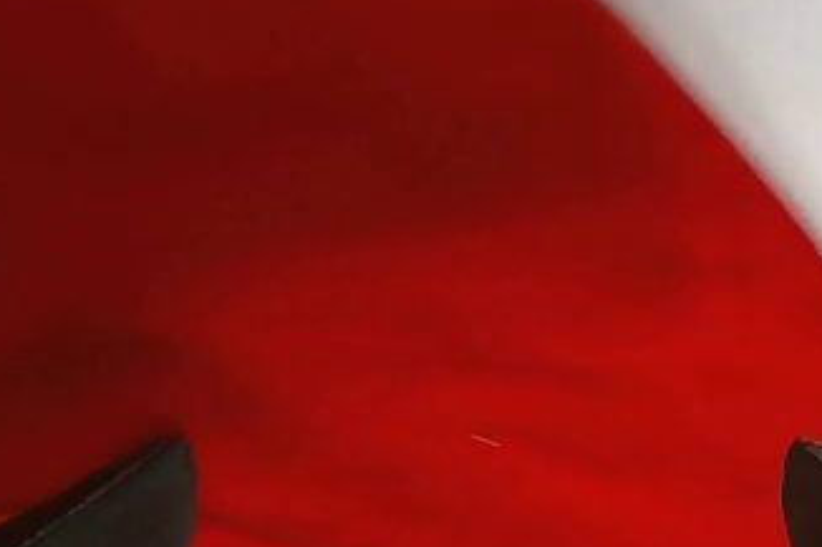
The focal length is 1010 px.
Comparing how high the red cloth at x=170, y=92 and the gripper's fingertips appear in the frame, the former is higher.
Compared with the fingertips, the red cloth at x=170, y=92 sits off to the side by 4.3 centimeters to the left.
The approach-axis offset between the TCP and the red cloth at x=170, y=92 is 3.2 centimeters.
